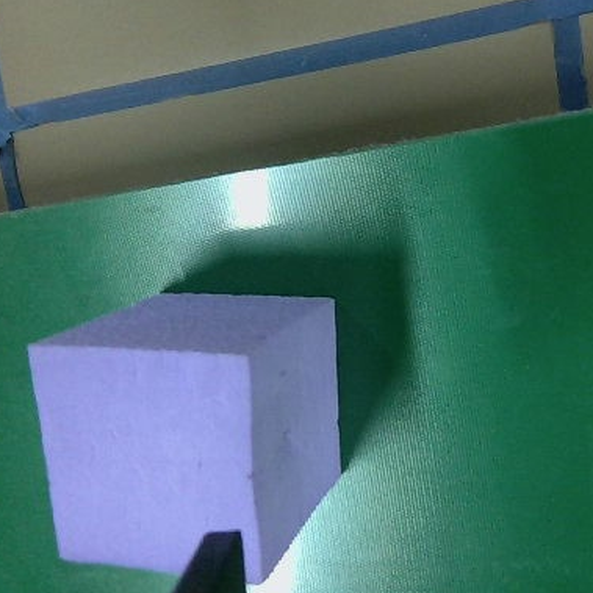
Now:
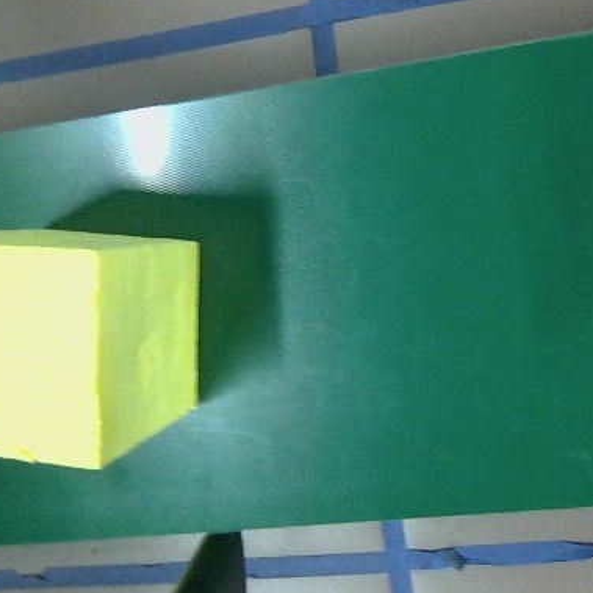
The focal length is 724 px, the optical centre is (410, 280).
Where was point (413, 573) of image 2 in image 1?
out of view
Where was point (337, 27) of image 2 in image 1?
[584, 20]
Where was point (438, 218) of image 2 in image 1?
out of view
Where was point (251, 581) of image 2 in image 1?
out of view
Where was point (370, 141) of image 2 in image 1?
out of view
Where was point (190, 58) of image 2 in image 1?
[403, 62]
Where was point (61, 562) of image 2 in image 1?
out of view
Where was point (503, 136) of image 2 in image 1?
out of view
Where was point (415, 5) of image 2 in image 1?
out of view
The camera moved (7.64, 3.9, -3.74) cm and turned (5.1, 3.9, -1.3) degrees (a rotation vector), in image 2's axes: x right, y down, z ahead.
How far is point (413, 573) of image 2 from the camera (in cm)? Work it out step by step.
In image 1: out of view, so can't triangulate
Depth ≈ 32.5 cm
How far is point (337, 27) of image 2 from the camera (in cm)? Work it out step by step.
In image 1: (584, 20)
Lens distortion: small
With the camera's turn undone = (584, 20) rotated by (-5.1, -3.9, 1.3) degrees = (534, 97)
Parallax in x = 534 - 337 = 197 px
Pixels from centre = 534 - 410 = 124 px
Depth = (focal length · move right - pixels from centre · move ahead) / parallax = (724 · 7.64 - 124 · (-3.74)) / 197 = (5531.36 - (-463.76)) / 197 = 5995.12 / 197 = 30.4 cm
